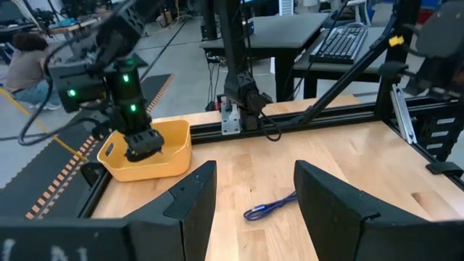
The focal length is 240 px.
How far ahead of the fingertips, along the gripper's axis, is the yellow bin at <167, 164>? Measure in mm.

366

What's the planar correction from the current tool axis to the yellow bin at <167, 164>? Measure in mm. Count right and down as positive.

(-159, 187)

